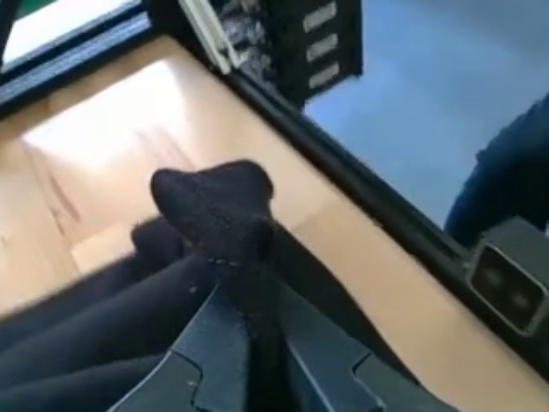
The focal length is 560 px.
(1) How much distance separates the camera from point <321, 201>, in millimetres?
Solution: approximately 411 millimetres
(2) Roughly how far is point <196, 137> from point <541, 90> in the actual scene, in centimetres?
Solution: approximately 146.9 centimetres
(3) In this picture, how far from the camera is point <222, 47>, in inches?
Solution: approximately 20.7 inches
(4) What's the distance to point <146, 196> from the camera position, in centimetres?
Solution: approximately 43.7 centimetres
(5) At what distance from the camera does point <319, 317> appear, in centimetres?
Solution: approximately 8.9 centimetres
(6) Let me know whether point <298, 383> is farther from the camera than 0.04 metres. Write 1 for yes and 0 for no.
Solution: 1
